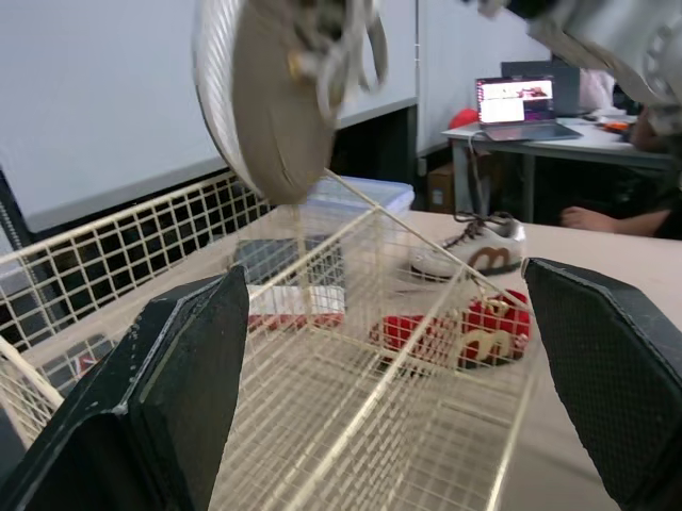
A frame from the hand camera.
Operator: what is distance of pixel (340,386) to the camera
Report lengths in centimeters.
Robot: 40.0 cm or so.
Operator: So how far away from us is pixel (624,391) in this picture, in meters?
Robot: Roughly 0.066 m from the viewpoint.
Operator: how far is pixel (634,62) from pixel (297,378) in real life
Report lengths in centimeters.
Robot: It comes to 36.1 cm.
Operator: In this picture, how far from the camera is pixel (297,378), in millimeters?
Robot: Approximately 416 mm.
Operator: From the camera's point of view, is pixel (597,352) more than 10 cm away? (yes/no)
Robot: no
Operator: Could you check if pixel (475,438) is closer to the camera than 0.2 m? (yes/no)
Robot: no
